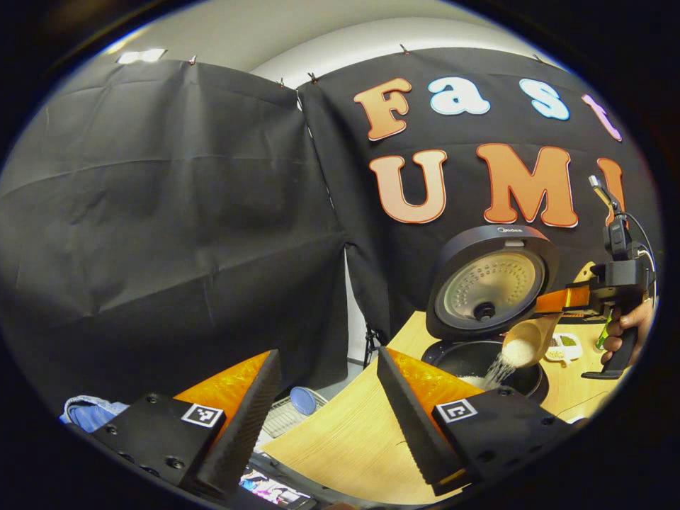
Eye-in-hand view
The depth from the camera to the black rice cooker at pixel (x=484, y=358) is 38.1 centimetres.
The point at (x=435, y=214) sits 80.5 centimetres from the camera.
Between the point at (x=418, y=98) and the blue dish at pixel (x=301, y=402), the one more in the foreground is the point at (x=418, y=98).
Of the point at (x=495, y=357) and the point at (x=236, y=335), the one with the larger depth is the point at (x=236, y=335).
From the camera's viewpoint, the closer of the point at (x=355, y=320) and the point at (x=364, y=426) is the point at (x=364, y=426).
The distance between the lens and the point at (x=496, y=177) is 58.6 centimetres.
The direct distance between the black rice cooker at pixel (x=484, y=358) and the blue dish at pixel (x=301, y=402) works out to 107.6 centimetres.
